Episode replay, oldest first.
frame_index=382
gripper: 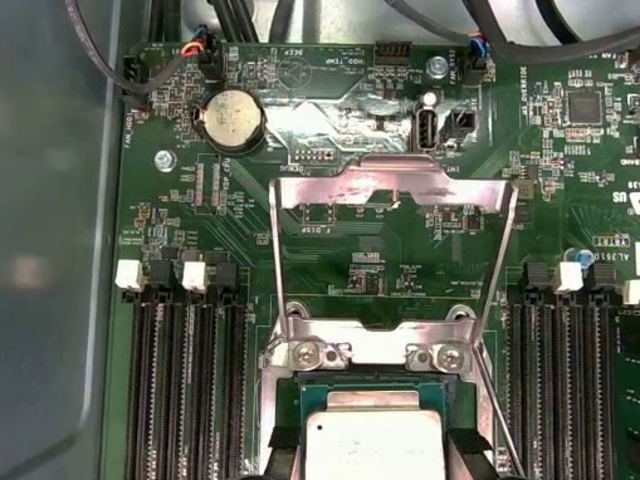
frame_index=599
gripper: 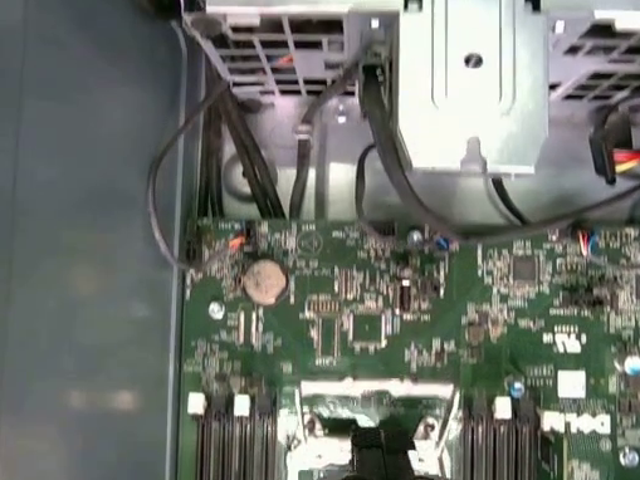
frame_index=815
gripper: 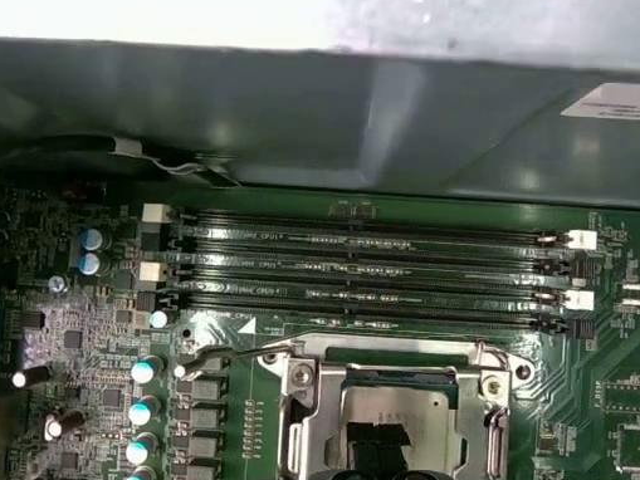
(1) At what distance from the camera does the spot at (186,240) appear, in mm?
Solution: about 183 millimetres
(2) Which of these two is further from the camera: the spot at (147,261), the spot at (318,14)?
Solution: the spot at (147,261)
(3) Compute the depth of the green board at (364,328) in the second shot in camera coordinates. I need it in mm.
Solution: about 235 millimetres
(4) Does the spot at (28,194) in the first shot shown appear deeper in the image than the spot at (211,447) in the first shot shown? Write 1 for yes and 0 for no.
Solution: 0
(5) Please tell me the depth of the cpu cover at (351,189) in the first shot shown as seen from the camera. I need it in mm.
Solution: about 124 millimetres
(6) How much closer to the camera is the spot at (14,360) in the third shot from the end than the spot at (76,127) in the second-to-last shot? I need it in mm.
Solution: 25 millimetres
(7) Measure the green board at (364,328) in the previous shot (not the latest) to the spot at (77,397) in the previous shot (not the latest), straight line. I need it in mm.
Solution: about 125 millimetres
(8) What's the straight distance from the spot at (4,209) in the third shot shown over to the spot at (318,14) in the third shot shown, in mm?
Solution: about 195 millimetres
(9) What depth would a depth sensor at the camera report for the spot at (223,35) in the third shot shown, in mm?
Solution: about 39 millimetres
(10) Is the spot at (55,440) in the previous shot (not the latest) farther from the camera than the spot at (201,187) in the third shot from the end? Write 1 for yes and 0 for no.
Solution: 0
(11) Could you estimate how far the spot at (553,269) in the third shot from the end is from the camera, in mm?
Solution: about 165 millimetres
